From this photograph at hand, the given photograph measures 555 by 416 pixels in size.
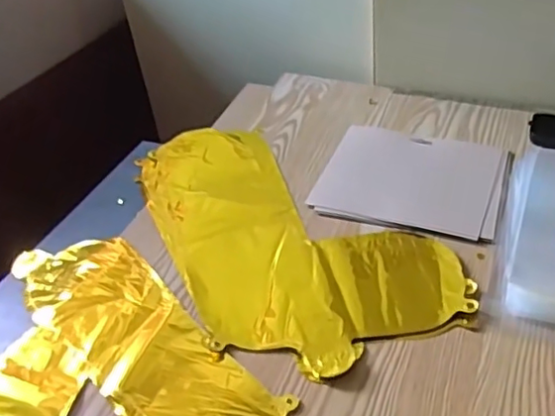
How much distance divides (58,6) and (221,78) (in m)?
0.338

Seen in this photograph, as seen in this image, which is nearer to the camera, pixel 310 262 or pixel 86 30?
pixel 310 262

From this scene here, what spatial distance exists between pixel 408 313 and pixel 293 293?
11.2cm

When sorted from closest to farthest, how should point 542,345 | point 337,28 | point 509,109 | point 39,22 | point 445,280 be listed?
1. point 542,345
2. point 445,280
3. point 509,109
4. point 39,22
5. point 337,28

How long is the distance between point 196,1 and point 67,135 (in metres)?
0.377

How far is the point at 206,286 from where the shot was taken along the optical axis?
0.643 meters

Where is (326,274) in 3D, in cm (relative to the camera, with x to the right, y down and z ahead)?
(4.9, 6.7, 63.2)

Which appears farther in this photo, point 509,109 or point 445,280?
point 509,109

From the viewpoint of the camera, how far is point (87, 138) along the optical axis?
1332 mm

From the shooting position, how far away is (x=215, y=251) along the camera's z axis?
0.688 m

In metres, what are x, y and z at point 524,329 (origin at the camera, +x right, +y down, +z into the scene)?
(0.222, 0.109, 0.563)

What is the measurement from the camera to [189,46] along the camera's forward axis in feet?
4.093

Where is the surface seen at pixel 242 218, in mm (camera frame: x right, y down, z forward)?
(-41, 12, 725)

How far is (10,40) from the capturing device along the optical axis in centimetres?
113.0

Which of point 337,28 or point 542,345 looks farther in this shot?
point 337,28

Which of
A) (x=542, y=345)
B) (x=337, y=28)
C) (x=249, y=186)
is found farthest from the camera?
(x=337, y=28)

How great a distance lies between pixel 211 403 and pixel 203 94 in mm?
870

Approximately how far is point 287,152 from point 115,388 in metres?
0.388

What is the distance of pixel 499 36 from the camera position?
0.828 m

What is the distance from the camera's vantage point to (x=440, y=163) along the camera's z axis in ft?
2.526

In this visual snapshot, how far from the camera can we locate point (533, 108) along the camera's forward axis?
0.858 m

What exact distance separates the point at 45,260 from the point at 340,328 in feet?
1.186

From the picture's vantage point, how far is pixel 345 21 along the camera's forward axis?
128.6 centimetres
